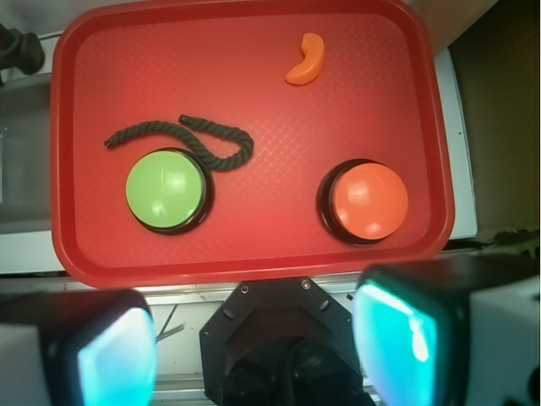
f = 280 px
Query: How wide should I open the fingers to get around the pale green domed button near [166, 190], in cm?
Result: Best guess: 7.3cm.
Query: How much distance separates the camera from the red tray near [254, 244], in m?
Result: Roughly 0.285m from the viewpoint.
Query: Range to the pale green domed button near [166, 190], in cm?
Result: 24.9cm, roughly.
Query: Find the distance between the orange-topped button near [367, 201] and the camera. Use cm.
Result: 25.4cm, roughly.
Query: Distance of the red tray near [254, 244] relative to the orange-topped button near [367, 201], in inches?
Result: Around 4.6in.
